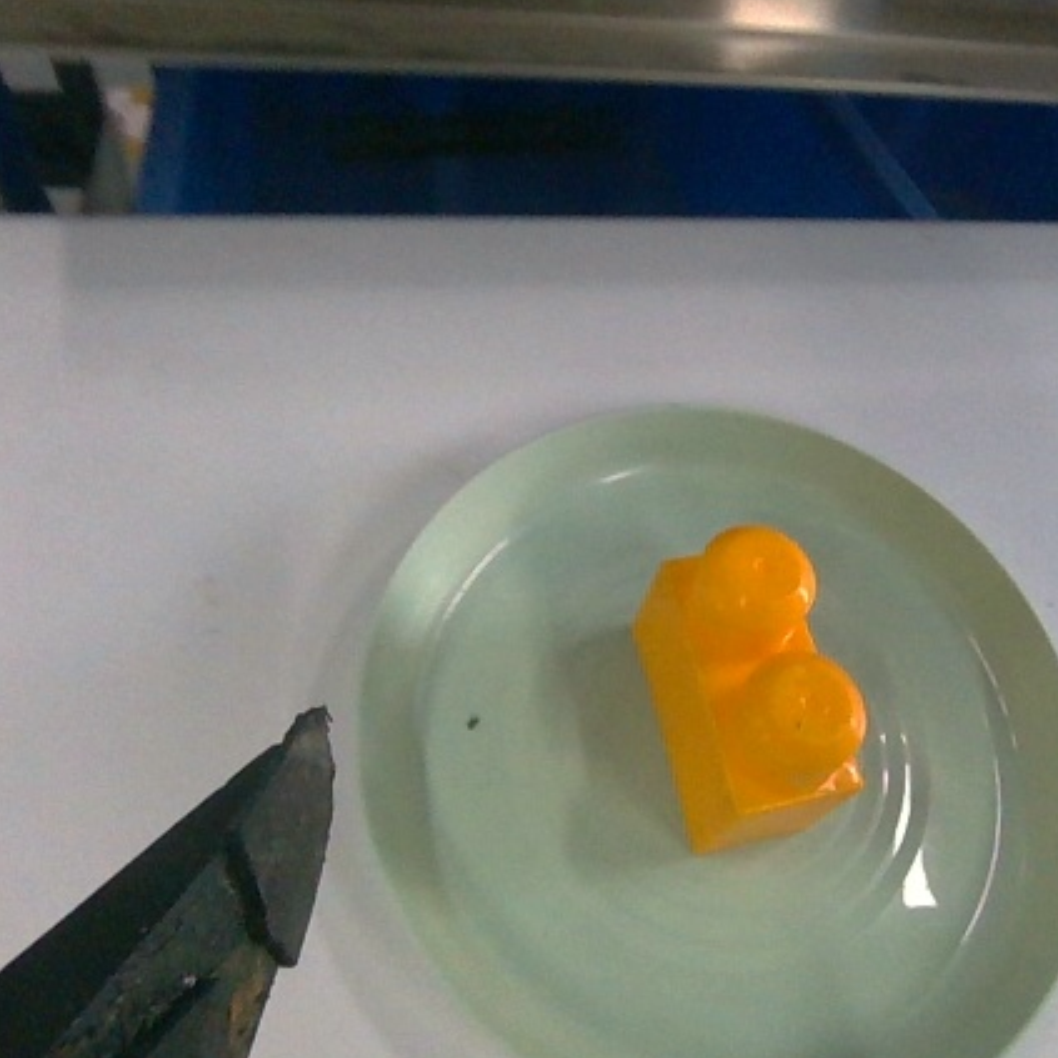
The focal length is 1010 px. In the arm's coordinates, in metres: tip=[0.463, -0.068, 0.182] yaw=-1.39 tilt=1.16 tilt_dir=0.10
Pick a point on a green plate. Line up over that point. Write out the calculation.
Green plate: pixel (549, 856)
Spot straight below the gripper: (585, 1039)
Offset right in the picture ≈ -0.010 m
Offset up in the picture ≈ 0.037 m
Picture right, in the arm's axes = (cos(yaw), sin(yaw)) = (cos(-1.39), sin(-1.39)) = (0.180, -0.984)
Picture up, in the arm's axes = (-sin(yaw), cos(yaw)) = (0.984, 0.180)
Move = offset right · picture right + offset up · picture up = -0.010 · (0.180, -0.984) + 0.037 · (0.984, 0.180) = (0.035, 0.017) m
Goal = tip + move = (0.463, -0.068) + (0.035, 0.017) = (0.498, -0.051) m
Length of the move = √(0.035² + 0.017²) = 0.039 m
Already lined up (within 0.02 m)? 0.039 ≥ 0.02, so no
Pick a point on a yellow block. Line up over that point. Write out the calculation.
Yellow block: pixel (749, 684)
Spot straight below the gripper: (585, 1039)
Offset right in the picture ≈ 0.028 m
Offset up in the picture ≈ 0.062 m
Picture right, in the arm's axes = (cos(yaw), sin(yaw)) = (cos(-1.39), sin(-1.39)) = (0.180, -0.984)
Picture up, in the arm's axes = (-sin(yaw), cos(yaw)) = (0.984, 0.180)
Move = offset right · picture right + offset up · picture up = 0.028 · (0.180, -0.984) + 0.062 · (0.984, 0.180) = (0.066, -0.016) m
Goal = tip + move = (0.463, -0.068) + (0.066, -0.016) = (0.529, -0.084) m
Length of the move = √(0.066² + (-0.016)²) = 0.068 m
Already lined up (within 0.02 m)? 0.068 ≥ 0.02, so no
